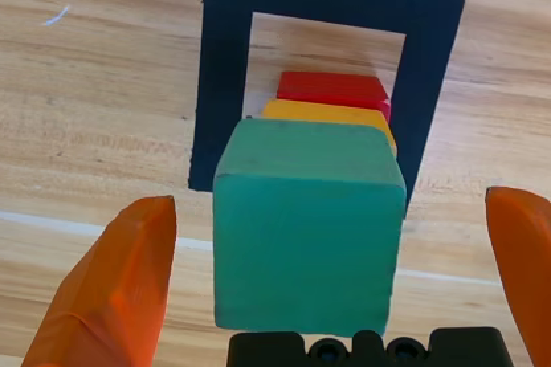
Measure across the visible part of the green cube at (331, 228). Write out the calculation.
Actual size ≈ 4.0 cm
Edge pixels: (214, 222), (399, 232)
Apparent size = √((399 - 214)² + (232 - 222)²) = 185 px
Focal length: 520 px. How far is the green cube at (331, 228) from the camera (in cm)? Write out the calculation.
Distance from the camera = focal length × actual size / apparent size = 520 × 4.0 / 185 = 11.2 cm
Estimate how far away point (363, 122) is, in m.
0.170
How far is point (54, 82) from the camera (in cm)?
22.3
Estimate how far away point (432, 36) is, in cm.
21.1
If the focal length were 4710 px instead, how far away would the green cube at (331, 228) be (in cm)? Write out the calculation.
Distance from the camera = focal length × actual size / apparent size = 4710 × 4.0 / 185 = 101.8 cm
